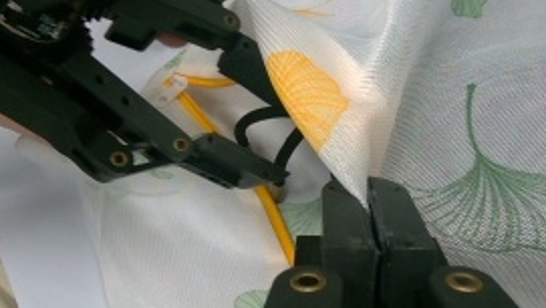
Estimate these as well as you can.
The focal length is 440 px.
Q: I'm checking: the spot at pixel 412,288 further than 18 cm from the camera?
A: No
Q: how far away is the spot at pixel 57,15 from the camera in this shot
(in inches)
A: 5.9
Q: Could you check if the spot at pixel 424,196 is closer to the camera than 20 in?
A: Yes
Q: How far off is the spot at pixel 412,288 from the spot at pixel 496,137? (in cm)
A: 17.5
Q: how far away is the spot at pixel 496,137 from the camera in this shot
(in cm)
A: 22.0
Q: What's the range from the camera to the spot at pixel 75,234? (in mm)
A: 256
